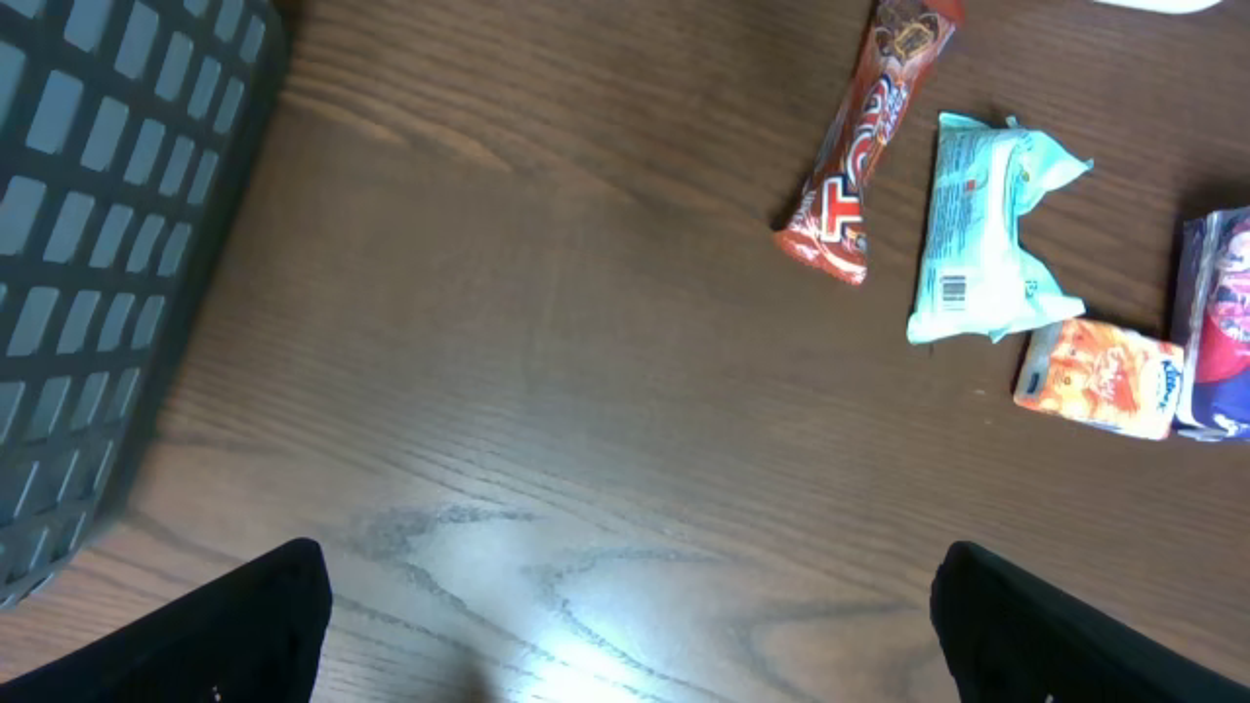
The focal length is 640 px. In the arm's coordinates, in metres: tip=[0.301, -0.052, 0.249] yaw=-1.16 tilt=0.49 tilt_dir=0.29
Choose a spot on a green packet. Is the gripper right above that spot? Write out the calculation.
Green packet: pixel (987, 291)
Going straight down, the gripper lands at: (599, 425)
Error right in the picture ≈ 0.199 m
Error up in the picture ≈ 0.073 m
Picture right, in the arm's axes = (cos(yaw), sin(yaw)) = (cos(-1.16), sin(-1.16)) = (0.399, -0.917)
Picture up, in the arm's axes = (-sin(yaw), cos(yaw)) = (0.917, 0.399)
Move = error right * picture right + error up * picture up = 0.199 * (0.399, -0.917) + 0.073 * (0.917, 0.399) = (0.146, -0.153) m
Goal = tip + move = (0.301, -0.052) + (0.146, -0.153) = (0.447, -0.205) m
Distance to move = sqrt(0.146^2 + (-0.153)^2) = 0.211 m
Lined up (within 0.02 m)? 0.211 >= 0.02, so no
